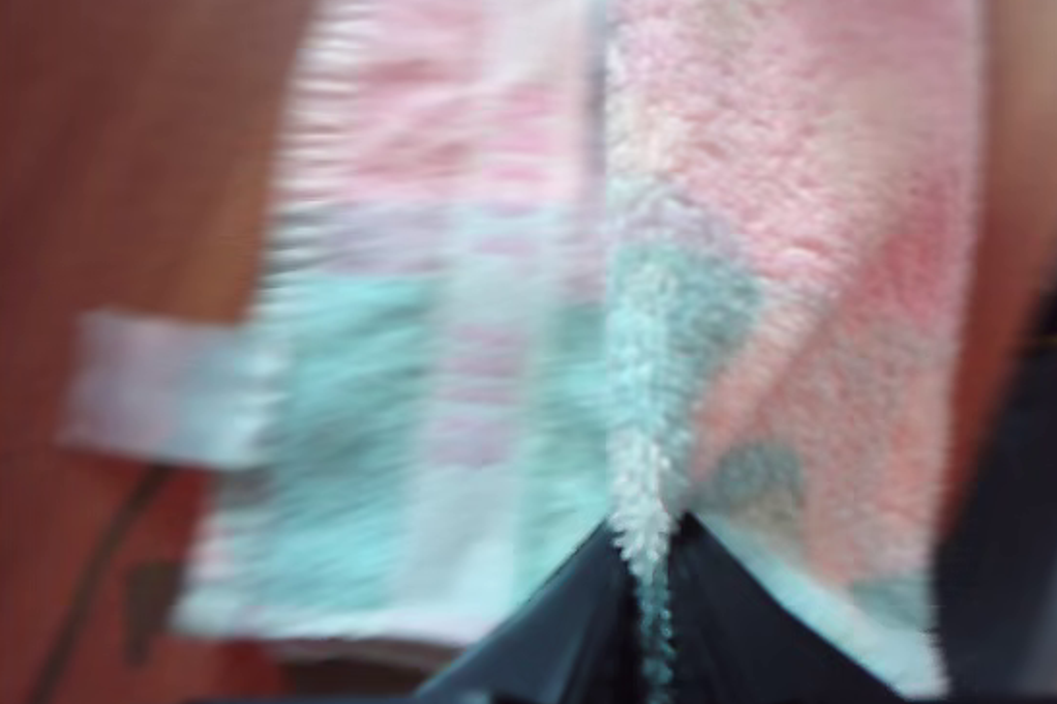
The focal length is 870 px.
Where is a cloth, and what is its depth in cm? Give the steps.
Position in the image: (500, 376)
Edge pixels: (274, 225), (965, 280)
Span in the image = √((965 - 274)² + (280 - 225)²) = 693 px
Physical span ≈ 15.7 cm
Distance = focal length × physical span / span in the image = 870 × 15.7 / 693 = 19.7 cm
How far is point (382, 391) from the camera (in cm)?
19.0
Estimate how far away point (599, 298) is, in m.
0.19
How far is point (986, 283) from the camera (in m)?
0.20
